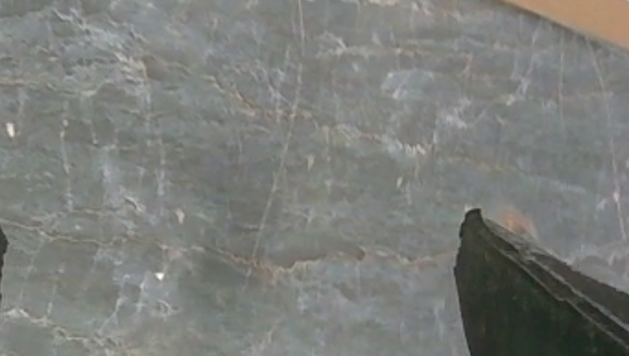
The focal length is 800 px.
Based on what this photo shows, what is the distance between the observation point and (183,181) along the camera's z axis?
0.312m

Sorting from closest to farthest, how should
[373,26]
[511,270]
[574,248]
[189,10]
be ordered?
[511,270] < [189,10] < [373,26] < [574,248]

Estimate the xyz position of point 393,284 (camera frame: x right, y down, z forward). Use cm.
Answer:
(3.2, 4.4, 33.6)

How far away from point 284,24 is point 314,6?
1.5 cm

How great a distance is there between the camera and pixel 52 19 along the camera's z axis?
0.983 ft

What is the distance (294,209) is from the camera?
0.325m

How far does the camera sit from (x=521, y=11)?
36.2 cm

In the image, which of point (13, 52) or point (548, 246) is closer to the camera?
point (13, 52)

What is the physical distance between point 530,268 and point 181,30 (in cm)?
22.5

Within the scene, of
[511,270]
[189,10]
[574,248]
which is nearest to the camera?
[511,270]

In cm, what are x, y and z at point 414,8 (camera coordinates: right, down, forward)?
(4.2, -7.3, 34.7)

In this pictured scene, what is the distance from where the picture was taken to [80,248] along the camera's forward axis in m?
0.298

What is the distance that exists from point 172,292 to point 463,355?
126 millimetres

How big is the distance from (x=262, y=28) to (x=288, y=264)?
0.317 ft

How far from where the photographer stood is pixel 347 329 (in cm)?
32.9

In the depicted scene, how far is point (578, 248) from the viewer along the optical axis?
0.363 metres

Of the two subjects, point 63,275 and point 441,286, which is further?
point 441,286

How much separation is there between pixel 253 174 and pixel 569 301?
0.733 ft

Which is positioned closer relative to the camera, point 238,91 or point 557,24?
point 238,91

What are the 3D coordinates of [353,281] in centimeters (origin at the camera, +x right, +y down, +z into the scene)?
(1.5, 4.2, 33.1)

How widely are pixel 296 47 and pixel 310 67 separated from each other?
10 millimetres

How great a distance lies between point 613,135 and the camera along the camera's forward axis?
37.2cm

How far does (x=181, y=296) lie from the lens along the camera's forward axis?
0.309 metres
